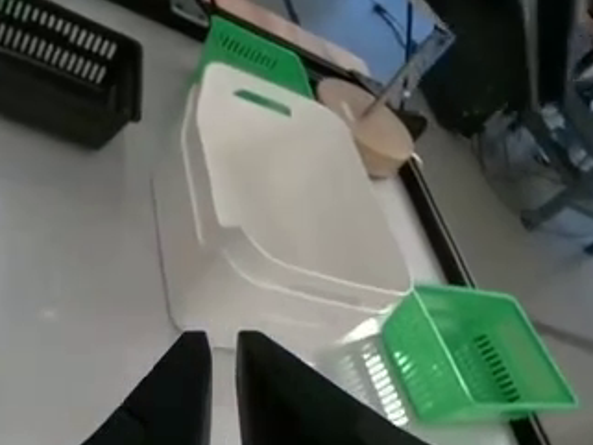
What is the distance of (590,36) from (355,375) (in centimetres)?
360.1

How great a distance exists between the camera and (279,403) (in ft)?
0.261

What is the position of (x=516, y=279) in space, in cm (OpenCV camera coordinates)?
(100.8, 27.7, 305.7)

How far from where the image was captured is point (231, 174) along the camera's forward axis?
1.663 feet

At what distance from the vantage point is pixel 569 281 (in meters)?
3.416

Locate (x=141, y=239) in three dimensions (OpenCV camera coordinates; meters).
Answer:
(-0.116, 0.012, 0.440)

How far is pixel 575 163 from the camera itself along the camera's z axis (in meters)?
3.729

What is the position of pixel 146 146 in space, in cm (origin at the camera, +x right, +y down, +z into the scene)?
(-13.1, -6.6, 51.8)

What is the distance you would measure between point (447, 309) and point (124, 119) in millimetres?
333

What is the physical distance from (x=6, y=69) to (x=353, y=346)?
13.57 inches

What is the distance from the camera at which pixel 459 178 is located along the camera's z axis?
3480 mm

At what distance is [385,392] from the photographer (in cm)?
49.8

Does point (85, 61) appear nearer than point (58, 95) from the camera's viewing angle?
No

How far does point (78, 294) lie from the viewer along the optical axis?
37.1cm

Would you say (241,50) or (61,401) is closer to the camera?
(61,401)

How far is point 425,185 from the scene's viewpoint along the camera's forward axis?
779mm

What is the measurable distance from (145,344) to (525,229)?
341.1cm

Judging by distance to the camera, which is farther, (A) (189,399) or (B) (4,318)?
(B) (4,318)

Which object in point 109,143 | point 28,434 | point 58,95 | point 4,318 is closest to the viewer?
point 28,434

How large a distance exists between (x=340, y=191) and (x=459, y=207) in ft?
9.283

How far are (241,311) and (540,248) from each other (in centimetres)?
337.4

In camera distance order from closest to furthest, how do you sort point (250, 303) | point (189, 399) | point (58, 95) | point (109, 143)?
point (189, 399) < point (250, 303) < point (58, 95) < point (109, 143)

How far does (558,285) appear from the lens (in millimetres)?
3290
